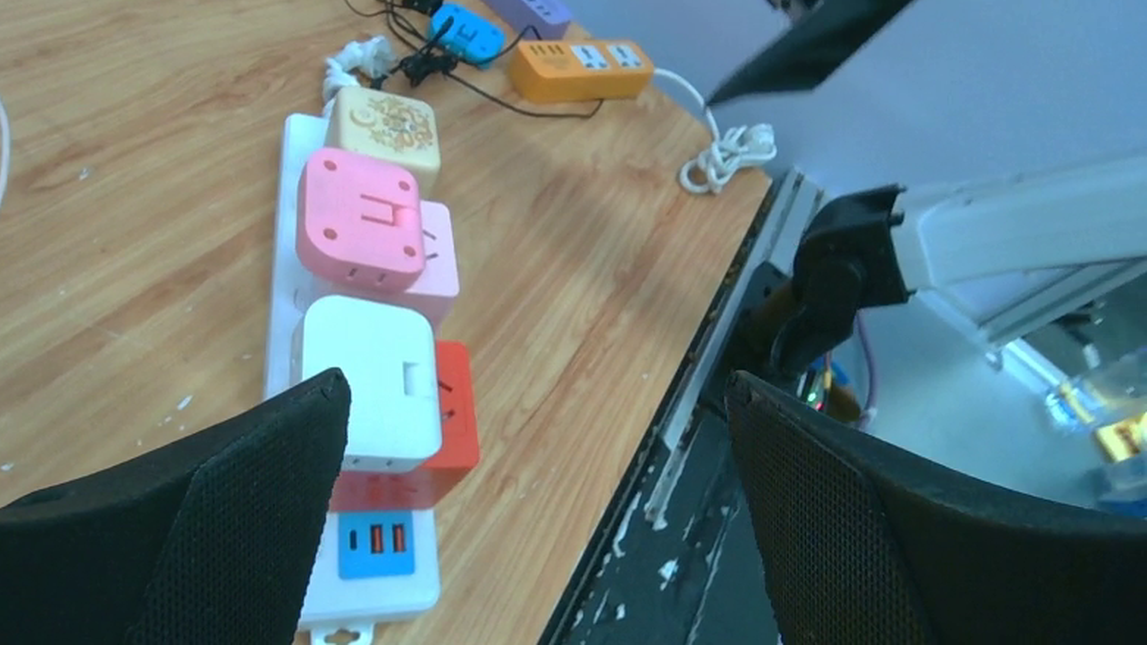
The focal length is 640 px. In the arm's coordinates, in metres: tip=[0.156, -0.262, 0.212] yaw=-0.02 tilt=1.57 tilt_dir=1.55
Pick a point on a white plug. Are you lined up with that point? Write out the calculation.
White plug: pixel (369, 381)
Where the gripper would land if lowered straight down: (367, 576)
Error right in the picture ≈ -0.026 m
Error up in the picture ≈ 0.045 m
Picture right, in the arm's axes = (cos(yaw), sin(yaw)) = (cos(-0.02), sin(-0.02)) = (1.000, -0.020)
Picture up, in the arm's axes = (-sin(yaw), cos(yaw)) = (0.020, 1.000)
Move = error right × picture right + error up × picture up = -0.026 × (1.000, -0.020) + 0.045 × (0.020, 1.000) = (-0.025, 0.046) m
Goal = tip + move = (0.156, -0.262) + (-0.025, 0.046) = (0.131, -0.216) m
Length of the move = √((-0.025)² + 0.046²) = 0.052 m
Lined up (within 0.02 m)? 0.052 ≥ 0.02, so no
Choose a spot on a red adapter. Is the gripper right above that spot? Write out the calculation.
Red adapter: pixel (457, 447)
Where the gripper would land if lowered straight down: (367, 576)
Error right in the picture ≈ 0.017 m
Error up in the picture ≈ 0.038 m
Picture right, in the arm's axes = (cos(yaw), sin(yaw)) = (cos(-0.02), sin(-0.02)) = (1.000, -0.020)
Picture up, in the arm's axes = (-sin(yaw), cos(yaw)) = (0.020, 1.000)
Move = error right × picture right + error up × picture up = 0.017 × (1.000, -0.020) + 0.038 × (0.020, 1.000) = (0.018, 0.038) m
Goal = tip + move = (0.156, -0.262) + (0.018, 0.038) = (0.174, -0.224) m
Length of the move = √(0.018² + 0.038²) = 0.042 m
Lined up (within 0.02 m)? 0.042 ≥ 0.02, so no
